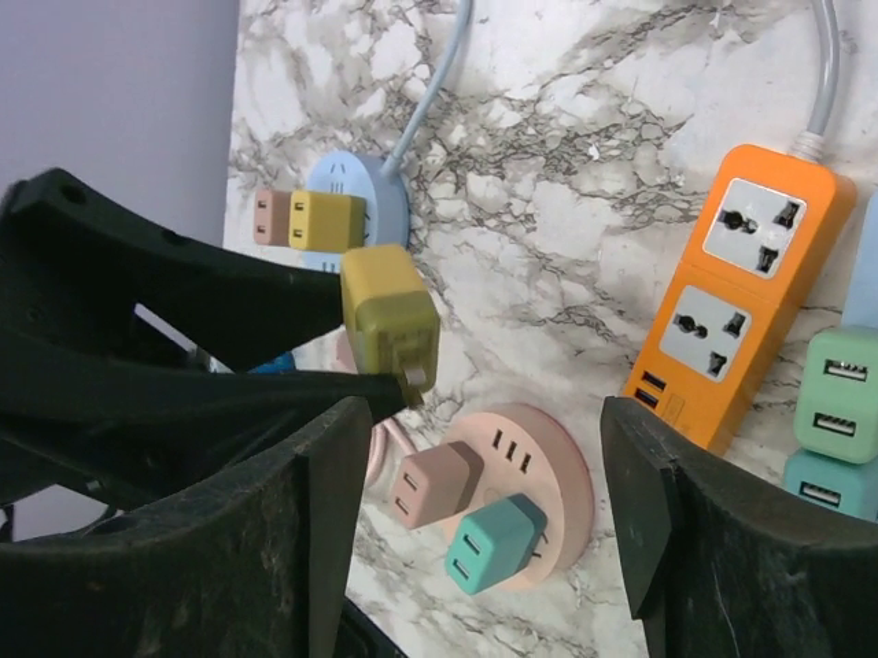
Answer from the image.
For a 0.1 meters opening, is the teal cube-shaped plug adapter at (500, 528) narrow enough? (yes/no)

yes

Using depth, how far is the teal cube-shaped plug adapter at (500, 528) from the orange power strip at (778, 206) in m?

That's roughly 0.202 meters.

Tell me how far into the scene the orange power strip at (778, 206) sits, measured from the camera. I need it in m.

Roughly 0.239 meters.

